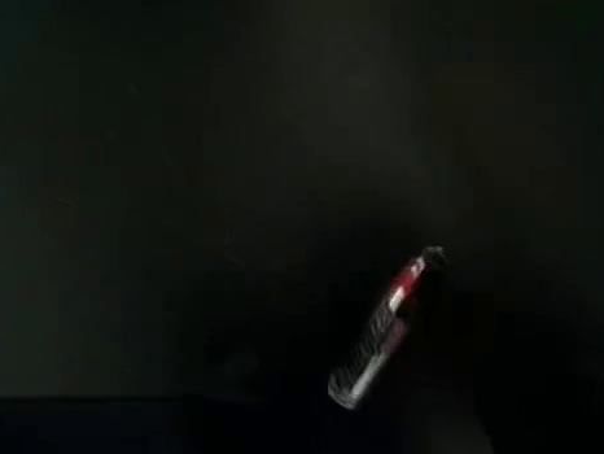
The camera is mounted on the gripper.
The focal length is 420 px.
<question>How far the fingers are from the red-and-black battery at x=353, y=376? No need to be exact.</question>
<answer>Around 2 cm.</answer>
